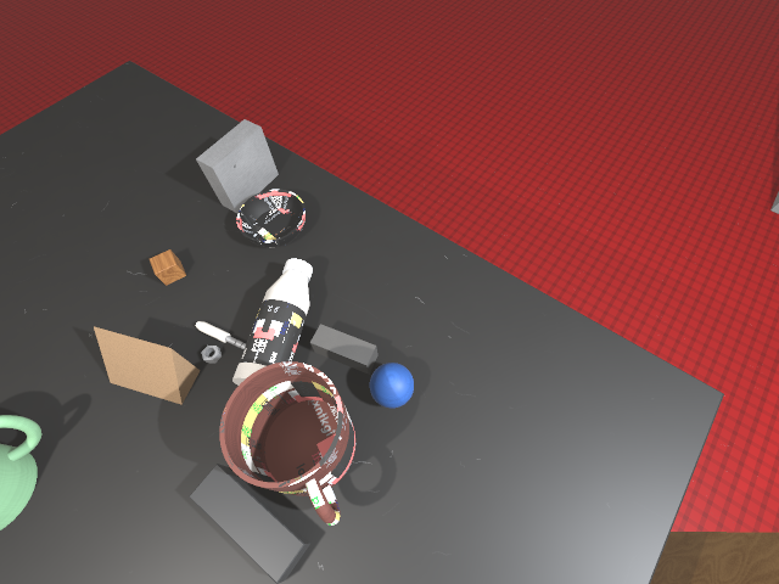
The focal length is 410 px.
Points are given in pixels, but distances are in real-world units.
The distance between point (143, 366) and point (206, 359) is 5.5 centimeters.
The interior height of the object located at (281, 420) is 9.1 centimeters.
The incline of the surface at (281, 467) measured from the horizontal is 0 degrees.
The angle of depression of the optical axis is 60 degrees.
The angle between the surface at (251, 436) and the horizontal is 89 degrees.
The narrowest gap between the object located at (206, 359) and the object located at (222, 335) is 0.7 centimeters.
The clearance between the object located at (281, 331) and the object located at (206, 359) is 3.6 centimeters.
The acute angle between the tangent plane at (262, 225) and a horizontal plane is 1 degree.
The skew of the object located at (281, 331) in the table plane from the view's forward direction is 15 degrees.
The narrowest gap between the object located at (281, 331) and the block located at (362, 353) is 1.4 centimeters.
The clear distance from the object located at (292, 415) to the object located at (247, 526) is 1.4 centimeters.
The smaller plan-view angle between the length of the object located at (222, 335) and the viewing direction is 60 degrees.
